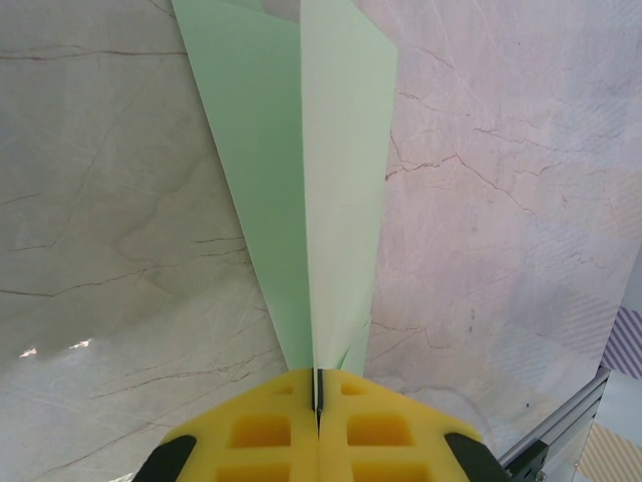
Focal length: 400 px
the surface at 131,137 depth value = 0.092 meters
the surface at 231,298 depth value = 0.122 meters
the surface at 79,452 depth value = 0.106 meters
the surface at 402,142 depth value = 0.150 meters
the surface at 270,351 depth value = 0.139 meters
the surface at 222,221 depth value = 0.113 meters
